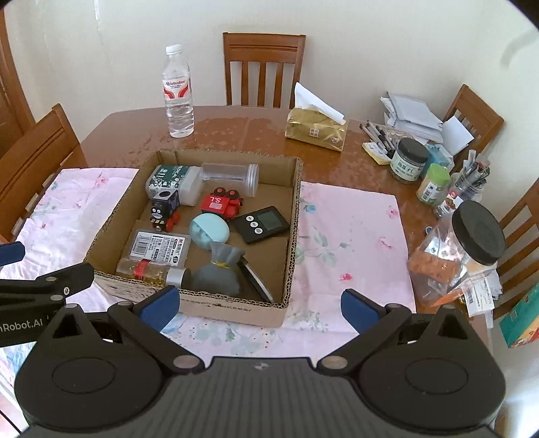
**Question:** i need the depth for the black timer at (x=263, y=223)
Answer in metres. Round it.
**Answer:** 0.35 metres

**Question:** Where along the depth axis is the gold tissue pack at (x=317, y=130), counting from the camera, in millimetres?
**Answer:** 492 millimetres

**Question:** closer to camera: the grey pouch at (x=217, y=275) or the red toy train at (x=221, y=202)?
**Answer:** The grey pouch

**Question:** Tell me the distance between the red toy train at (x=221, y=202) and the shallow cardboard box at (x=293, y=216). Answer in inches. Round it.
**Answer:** 4 inches

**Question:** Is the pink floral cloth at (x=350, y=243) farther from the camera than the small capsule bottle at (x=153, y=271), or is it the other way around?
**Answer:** The pink floral cloth

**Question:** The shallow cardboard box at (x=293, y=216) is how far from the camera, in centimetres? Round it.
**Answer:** 31 centimetres

